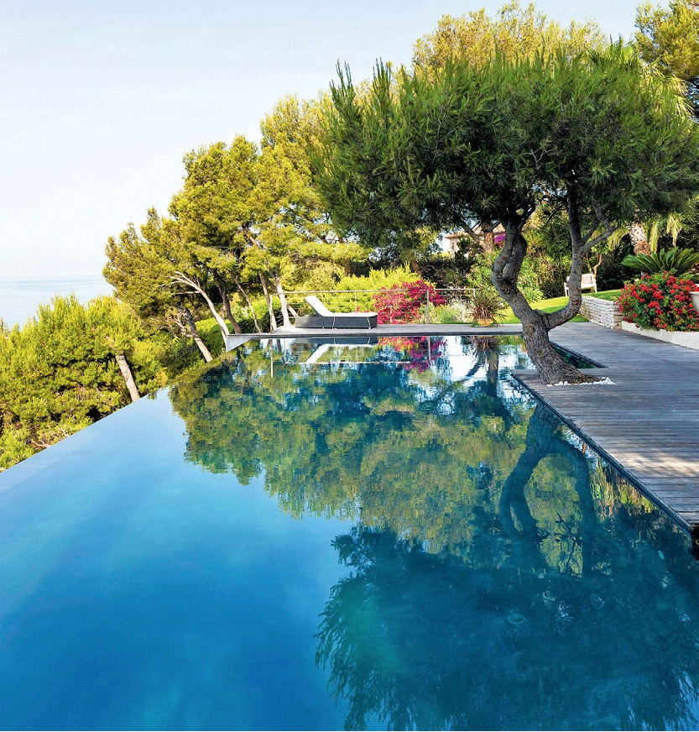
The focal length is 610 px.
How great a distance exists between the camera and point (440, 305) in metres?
20.4

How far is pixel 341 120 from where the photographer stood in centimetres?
873

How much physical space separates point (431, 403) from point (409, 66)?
2615 centimetres

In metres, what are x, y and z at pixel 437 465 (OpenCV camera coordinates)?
(0.88, 0.99, 6.08)

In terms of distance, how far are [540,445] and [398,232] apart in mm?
4386

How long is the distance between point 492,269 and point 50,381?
1456cm

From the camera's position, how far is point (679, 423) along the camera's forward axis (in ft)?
21.3

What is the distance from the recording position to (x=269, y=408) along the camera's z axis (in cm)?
891

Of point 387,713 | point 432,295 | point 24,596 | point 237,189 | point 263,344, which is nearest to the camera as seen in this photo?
point 387,713

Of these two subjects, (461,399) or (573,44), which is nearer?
(461,399)

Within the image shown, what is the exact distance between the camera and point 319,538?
4.57 metres

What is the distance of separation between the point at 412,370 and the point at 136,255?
27.2 metres

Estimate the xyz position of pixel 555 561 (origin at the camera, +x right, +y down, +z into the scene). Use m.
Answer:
(1.37, 1.30, 4.04)

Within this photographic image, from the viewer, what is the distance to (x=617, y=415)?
703 cm

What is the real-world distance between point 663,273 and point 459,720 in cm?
1308

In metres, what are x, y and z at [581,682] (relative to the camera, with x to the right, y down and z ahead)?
(1.08, 1.48, 2.84)

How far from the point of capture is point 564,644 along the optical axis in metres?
3.13

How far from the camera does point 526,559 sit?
409 cm

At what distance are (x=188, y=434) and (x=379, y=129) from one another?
470 centimetres

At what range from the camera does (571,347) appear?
12711mm

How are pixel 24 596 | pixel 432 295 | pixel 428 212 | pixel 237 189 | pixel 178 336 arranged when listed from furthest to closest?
pixel 178 336, pixel 237 189, pixel 432 295, pixel 428 212, pixel 24 596

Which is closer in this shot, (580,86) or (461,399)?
(580,86)

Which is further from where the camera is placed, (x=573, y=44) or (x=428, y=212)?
(x=573, y=44)
